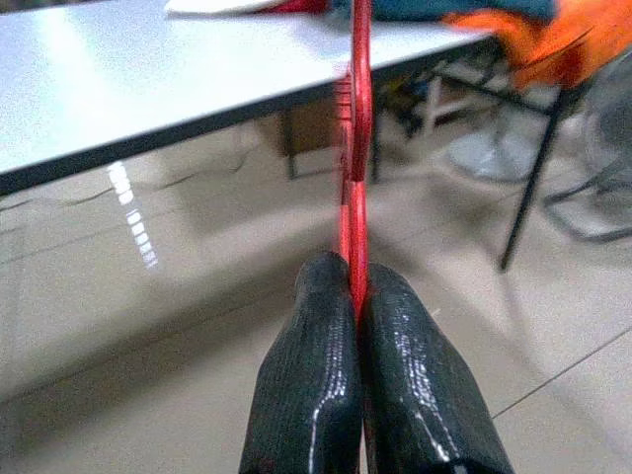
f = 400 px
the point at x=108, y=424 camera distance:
910 mm
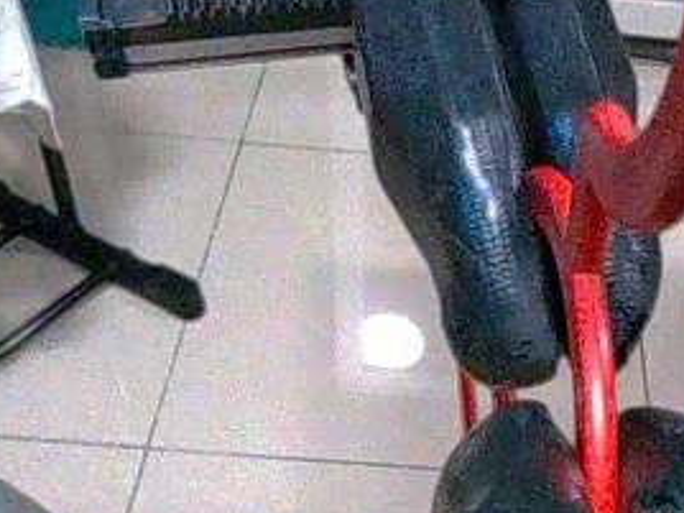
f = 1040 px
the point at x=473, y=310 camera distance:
112 mm
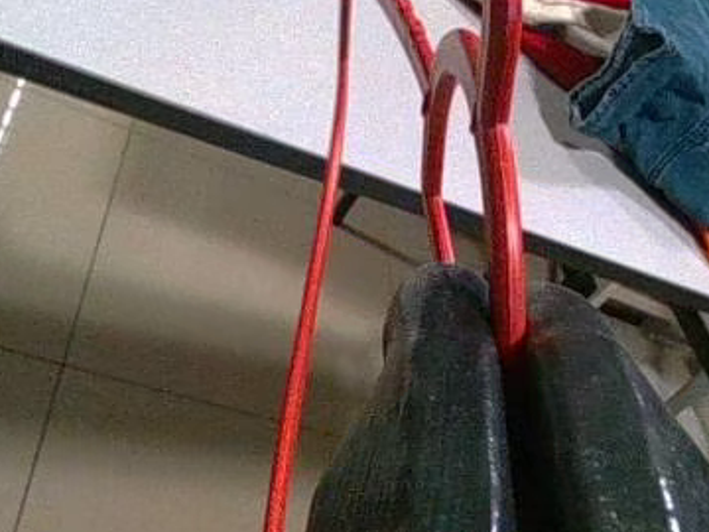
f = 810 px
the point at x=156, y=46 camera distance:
441 mm
